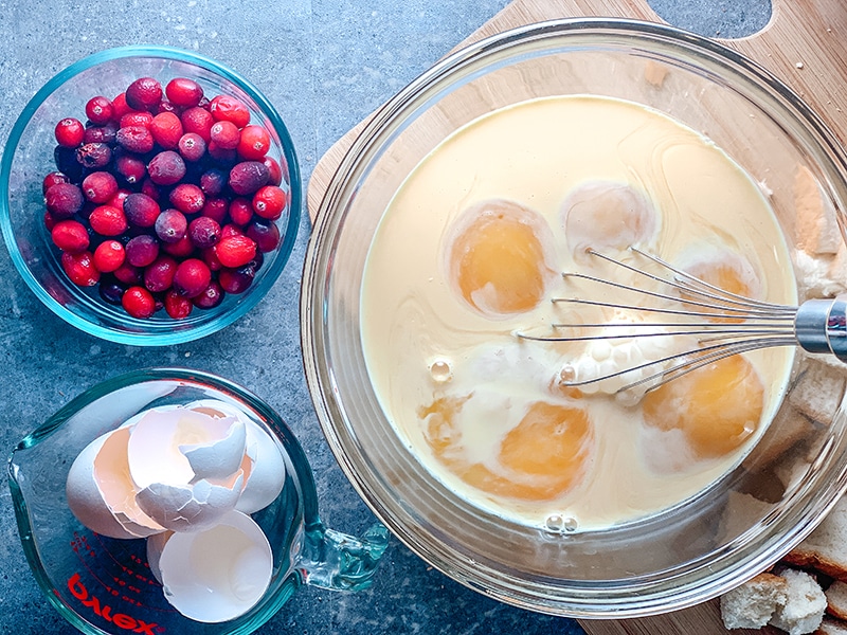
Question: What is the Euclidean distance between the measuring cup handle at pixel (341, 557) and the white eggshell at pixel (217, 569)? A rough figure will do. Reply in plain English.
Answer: roughly 49 millimetres

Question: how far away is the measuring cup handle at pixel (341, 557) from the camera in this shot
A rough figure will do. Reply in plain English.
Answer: Approximately 520 millimetres.

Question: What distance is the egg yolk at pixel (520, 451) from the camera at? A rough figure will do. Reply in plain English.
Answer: The depth is 519 millimetres.

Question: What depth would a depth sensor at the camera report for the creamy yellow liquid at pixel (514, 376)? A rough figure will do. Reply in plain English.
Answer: The depth is 516 millimetres.

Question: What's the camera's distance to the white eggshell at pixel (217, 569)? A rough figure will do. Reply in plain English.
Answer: Its depth is about 515 millimetres.

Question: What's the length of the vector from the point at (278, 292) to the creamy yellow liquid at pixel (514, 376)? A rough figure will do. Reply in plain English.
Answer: About 116 millimetres, straight-line.

